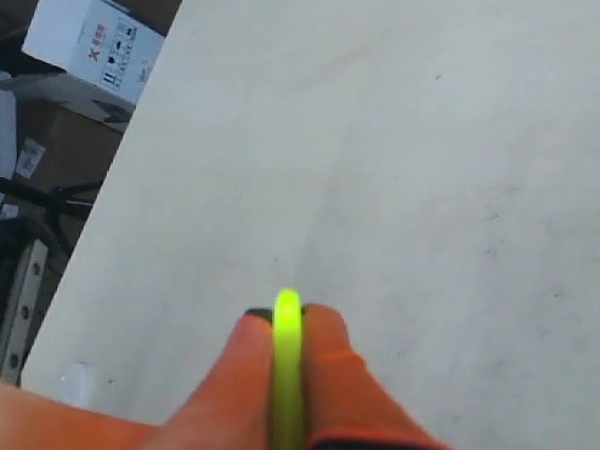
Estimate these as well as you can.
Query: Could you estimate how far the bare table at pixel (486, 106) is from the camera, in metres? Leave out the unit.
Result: 0.416
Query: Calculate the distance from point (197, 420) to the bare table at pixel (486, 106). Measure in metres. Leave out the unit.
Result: 0.383
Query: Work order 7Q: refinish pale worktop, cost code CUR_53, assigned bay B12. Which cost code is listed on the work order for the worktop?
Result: The cost code listed is CUR_53.
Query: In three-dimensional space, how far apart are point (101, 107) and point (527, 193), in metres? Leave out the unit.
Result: 1.459
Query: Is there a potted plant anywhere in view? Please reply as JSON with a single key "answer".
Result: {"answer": "no"}
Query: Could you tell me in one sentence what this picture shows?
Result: It looks down past blurry orange gripper fingers with a bright yellow-green strip between them at a pale, slightly marked surface, with a white printed box and some dark clutter beyond its left edge.
